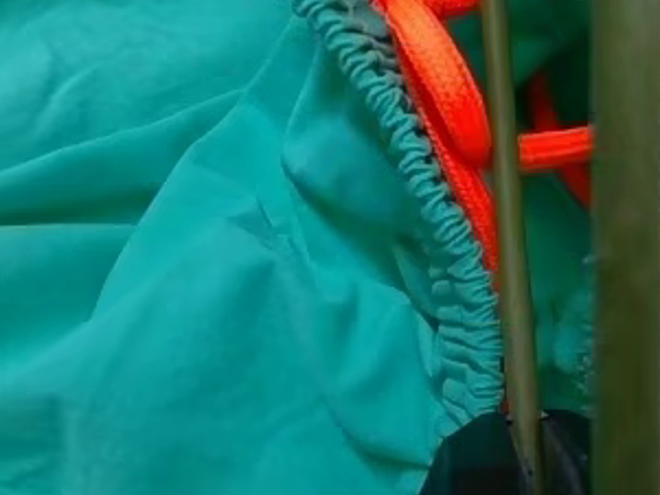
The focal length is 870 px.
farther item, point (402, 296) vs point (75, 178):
point (75, 178)
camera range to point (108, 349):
121 mm
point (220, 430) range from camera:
116 mm
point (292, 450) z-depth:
114 mm
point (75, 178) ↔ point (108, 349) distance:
38 mm
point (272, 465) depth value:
114 mm
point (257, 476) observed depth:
113 mm
